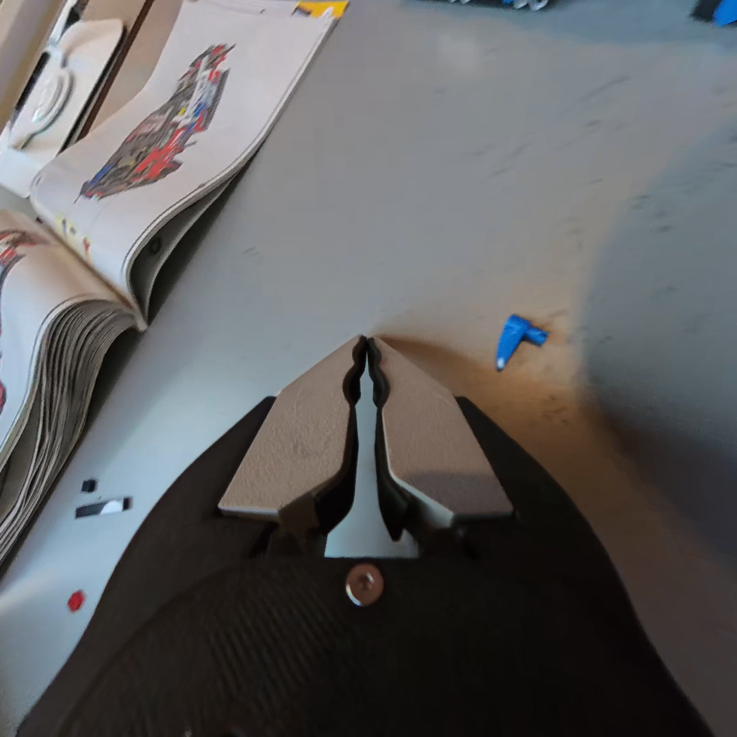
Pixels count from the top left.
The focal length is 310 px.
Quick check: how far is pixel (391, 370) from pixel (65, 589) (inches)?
approx. 10.4 in

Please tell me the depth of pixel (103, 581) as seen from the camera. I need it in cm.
approx. 18.9 cm

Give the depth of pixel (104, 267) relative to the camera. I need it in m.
approx. 0.211 m

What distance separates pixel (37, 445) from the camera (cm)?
approx. 20.4 cm

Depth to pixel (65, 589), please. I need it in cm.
approx. 20.0 cm

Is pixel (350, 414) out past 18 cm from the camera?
no

